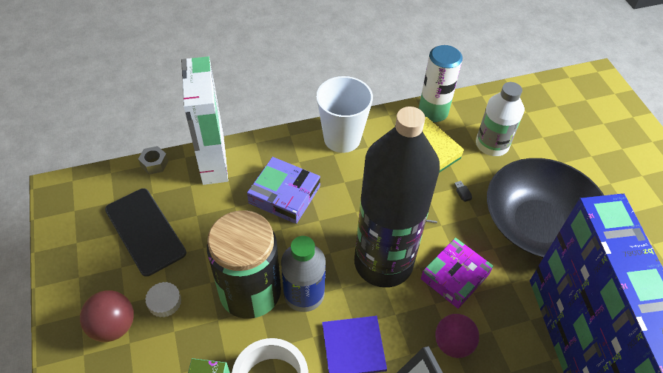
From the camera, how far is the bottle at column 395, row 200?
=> The distance between the lens and the bottle at column 395, row 200 is 0.71 m.
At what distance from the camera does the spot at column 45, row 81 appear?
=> Seen from the camera, the spot at column 45, row 81 lies at a depth of 2.15 m.
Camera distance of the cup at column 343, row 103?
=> The cup at column 343, row 103 is at a depth of 1.02 m.
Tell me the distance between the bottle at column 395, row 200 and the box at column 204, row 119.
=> The Euclidean distance from the bottle at column 395, row 200 to the box at column 204, row 119 measures 0.31 m.
